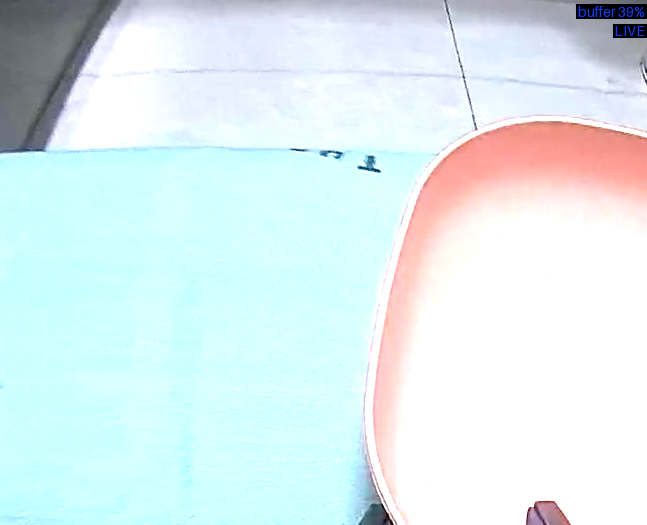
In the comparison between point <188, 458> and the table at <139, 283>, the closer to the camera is point <188, 458>.
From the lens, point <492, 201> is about 20 cm away.
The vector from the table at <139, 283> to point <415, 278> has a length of 12 cm.
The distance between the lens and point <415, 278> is 18 cm.
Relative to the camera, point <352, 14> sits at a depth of 148 cm.
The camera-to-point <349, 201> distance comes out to 30 cm.
